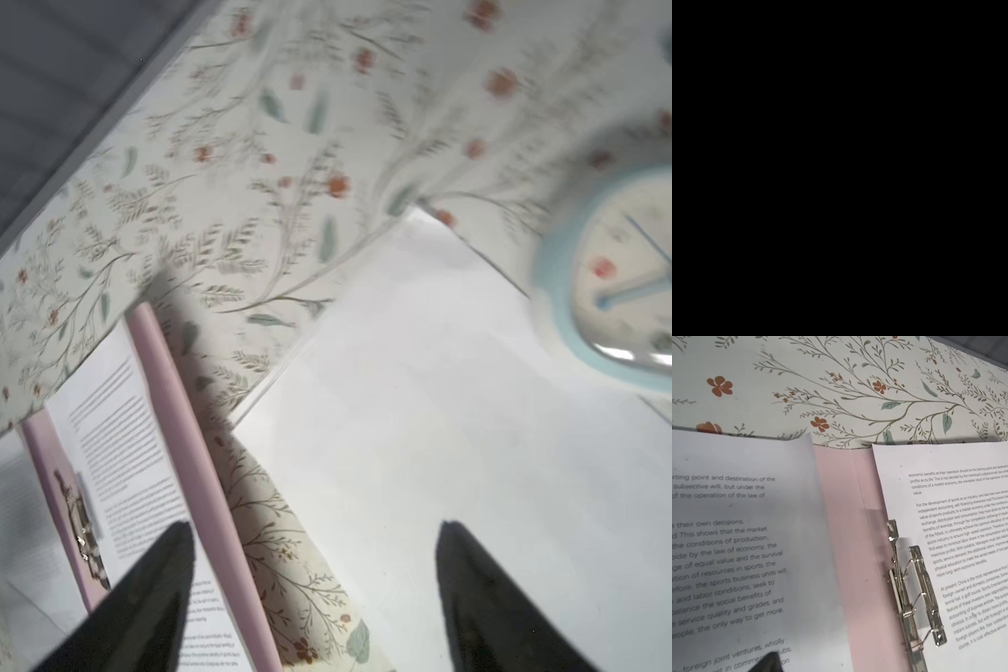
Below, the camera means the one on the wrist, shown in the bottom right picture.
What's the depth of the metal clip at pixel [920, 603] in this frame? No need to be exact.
It's roughly 20 centimeters from the lens.
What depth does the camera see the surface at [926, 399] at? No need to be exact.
Around 31 centimeters.
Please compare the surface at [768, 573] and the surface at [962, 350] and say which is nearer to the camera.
Going with the surface at [768, 573].
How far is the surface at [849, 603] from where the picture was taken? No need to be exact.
It's roughly 19 centimeters from the lens.
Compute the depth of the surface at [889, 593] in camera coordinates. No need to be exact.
I'd say 20 centimeters.
